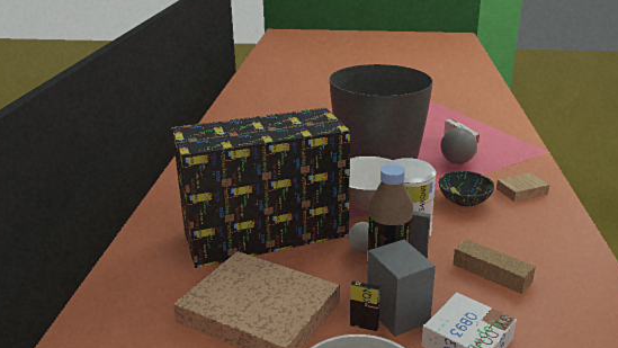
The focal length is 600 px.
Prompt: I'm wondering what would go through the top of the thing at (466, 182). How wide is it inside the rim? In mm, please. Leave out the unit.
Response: 82

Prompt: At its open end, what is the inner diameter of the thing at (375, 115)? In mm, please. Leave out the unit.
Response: 181

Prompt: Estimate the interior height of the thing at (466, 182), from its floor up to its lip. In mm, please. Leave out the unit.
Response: 30

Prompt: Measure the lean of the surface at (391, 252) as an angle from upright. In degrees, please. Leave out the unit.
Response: 90

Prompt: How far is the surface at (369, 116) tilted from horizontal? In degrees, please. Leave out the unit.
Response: 84

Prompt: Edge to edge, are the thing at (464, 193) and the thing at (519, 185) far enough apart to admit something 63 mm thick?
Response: no

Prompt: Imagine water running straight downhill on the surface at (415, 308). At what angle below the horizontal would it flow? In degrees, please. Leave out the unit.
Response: 90

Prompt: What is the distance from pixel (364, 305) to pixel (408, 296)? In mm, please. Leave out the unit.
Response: 52

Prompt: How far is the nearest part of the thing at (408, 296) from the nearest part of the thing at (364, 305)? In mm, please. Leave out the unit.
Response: 8

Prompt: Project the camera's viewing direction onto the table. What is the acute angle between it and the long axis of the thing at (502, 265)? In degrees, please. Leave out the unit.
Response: 47

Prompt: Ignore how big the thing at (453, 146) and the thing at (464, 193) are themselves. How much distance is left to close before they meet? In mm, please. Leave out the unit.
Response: 71

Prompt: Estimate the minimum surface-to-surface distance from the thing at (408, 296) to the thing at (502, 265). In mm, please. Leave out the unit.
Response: 99

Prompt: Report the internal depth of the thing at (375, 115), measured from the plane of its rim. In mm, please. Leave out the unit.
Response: 153

